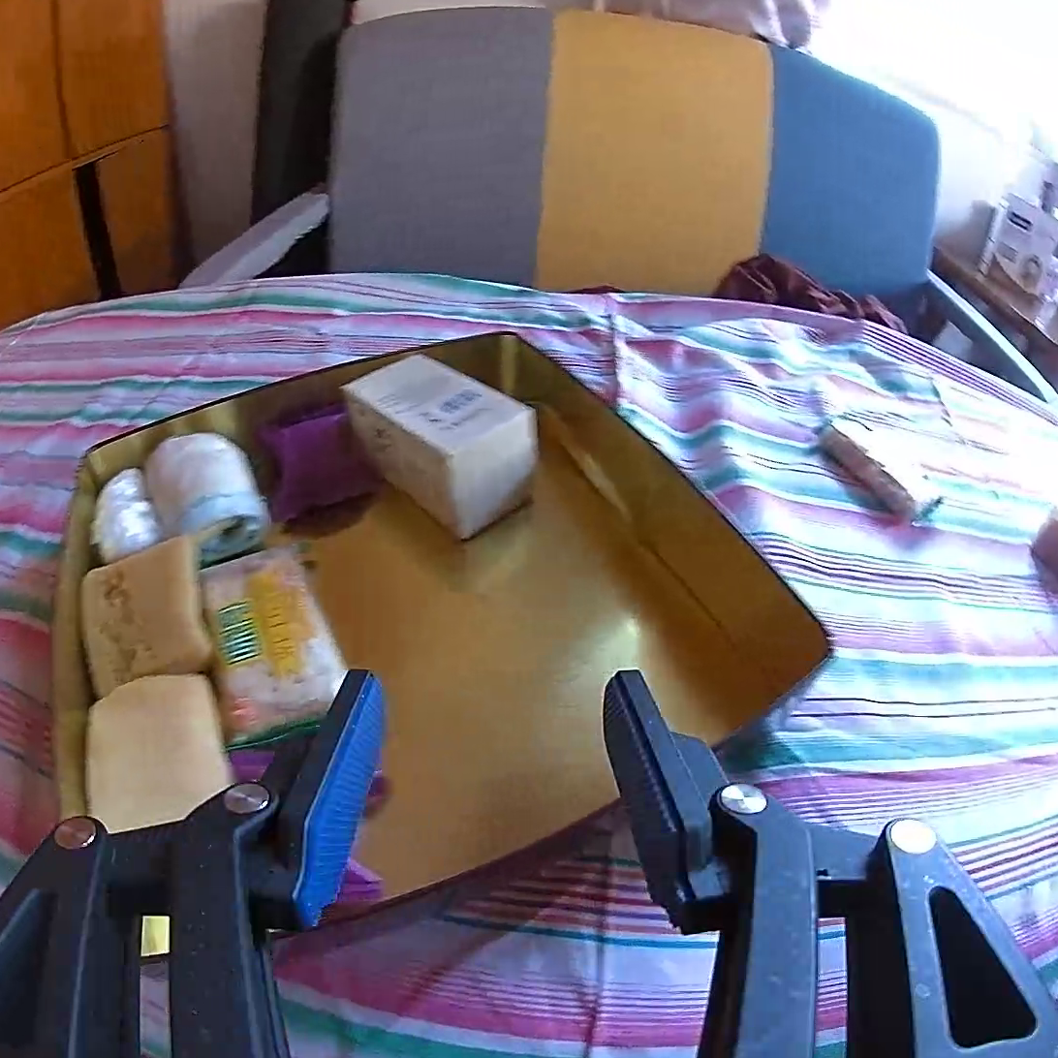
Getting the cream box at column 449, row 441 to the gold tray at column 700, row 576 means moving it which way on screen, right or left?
right
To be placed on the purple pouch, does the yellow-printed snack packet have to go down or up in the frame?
up
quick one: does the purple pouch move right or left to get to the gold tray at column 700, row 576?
right
